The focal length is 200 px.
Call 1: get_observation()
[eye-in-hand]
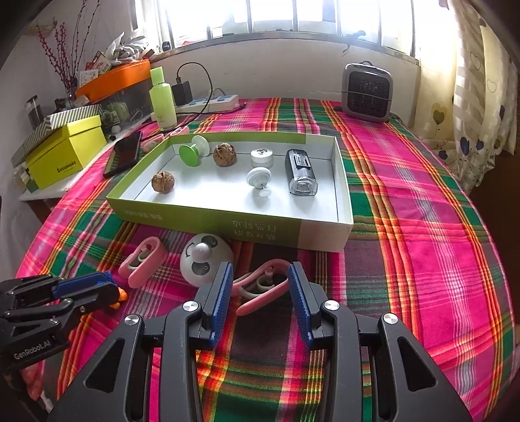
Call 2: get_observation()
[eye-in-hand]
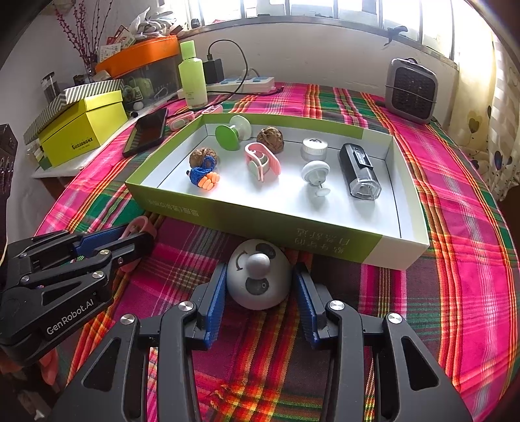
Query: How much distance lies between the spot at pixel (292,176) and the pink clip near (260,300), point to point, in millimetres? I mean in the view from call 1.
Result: 126
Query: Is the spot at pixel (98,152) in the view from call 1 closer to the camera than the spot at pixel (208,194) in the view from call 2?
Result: nope
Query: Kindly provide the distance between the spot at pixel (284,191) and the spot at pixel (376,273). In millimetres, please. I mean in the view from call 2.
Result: 103
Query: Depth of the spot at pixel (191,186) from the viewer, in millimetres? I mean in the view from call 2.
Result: 189
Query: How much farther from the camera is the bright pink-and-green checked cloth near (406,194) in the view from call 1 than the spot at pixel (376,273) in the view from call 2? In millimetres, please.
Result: 73
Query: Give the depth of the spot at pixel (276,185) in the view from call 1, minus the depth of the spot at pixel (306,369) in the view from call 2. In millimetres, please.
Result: 127
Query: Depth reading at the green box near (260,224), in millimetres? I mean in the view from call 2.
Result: 127
